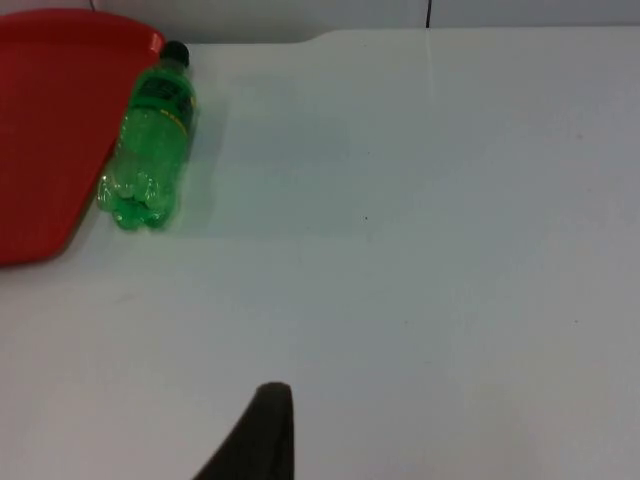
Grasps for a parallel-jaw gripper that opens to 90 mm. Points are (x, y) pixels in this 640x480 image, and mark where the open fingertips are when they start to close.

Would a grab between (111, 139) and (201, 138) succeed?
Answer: Yes

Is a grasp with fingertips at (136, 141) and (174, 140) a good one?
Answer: No

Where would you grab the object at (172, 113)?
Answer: [[115, 142], [193, 144]]

